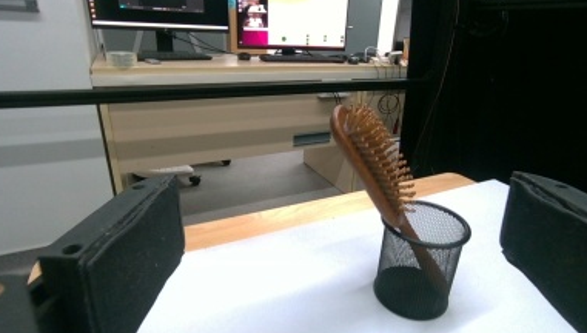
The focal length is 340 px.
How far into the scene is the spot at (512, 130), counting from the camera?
about 1.39 meters
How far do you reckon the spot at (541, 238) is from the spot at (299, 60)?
about 1.67 meters
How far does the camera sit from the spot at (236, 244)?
about 0.46 meters
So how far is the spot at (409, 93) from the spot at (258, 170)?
about 1.11 meters
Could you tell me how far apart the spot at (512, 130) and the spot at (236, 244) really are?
about 1.40 meters
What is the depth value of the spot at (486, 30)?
about 1.38 meters
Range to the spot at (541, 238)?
about 0.08 meters
